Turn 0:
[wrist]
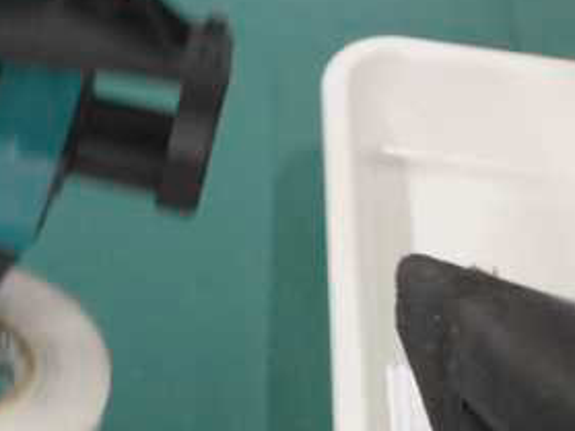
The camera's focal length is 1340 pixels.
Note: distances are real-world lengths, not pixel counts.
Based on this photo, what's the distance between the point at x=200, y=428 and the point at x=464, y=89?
165 mm
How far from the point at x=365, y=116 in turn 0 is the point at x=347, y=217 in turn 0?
73 mm
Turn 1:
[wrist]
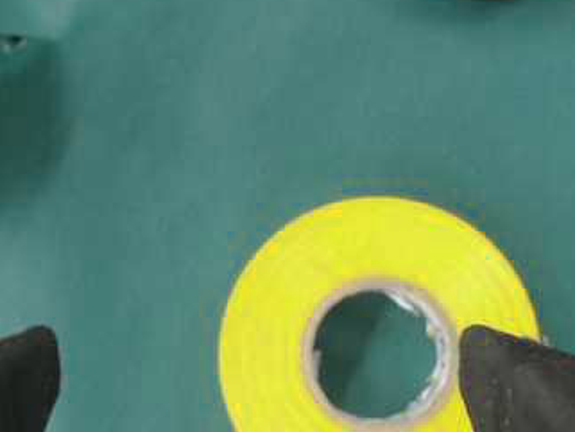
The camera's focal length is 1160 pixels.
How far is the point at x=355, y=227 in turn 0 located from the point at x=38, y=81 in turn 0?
186 mm
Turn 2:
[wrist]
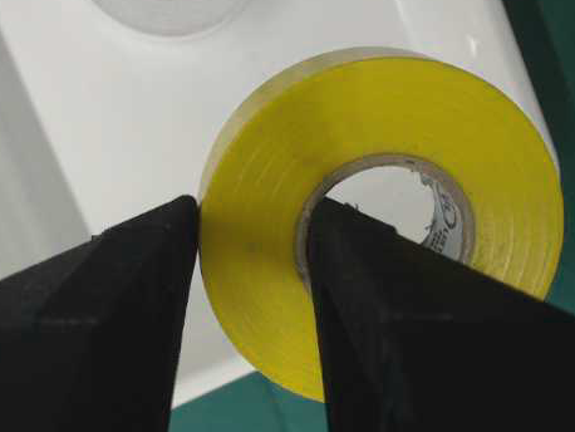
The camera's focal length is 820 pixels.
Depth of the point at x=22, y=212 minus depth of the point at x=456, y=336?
232 mm
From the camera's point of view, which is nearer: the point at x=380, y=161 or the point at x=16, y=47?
The point at x=380, y=161
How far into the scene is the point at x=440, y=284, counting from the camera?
102 mm
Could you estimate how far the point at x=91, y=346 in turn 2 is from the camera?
91 mm
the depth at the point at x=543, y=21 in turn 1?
289 mm
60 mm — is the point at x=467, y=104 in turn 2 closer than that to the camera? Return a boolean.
False
